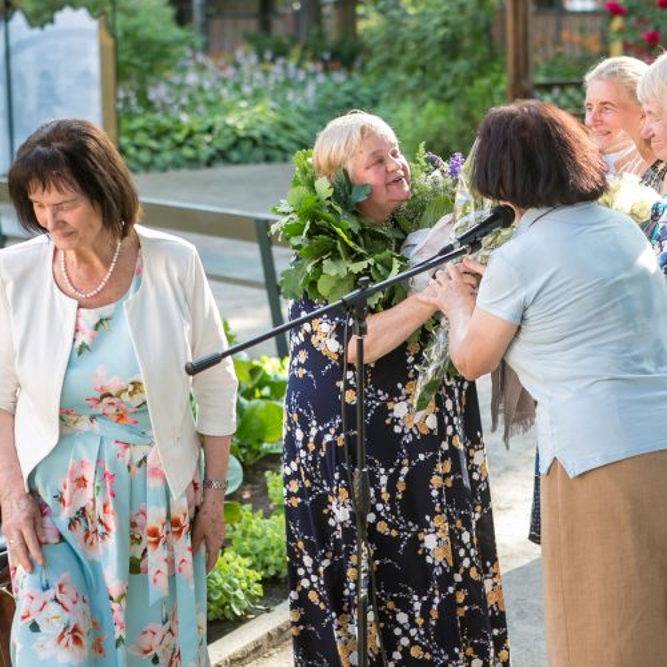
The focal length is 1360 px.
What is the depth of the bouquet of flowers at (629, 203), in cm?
364.5
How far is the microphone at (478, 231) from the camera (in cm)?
315.2
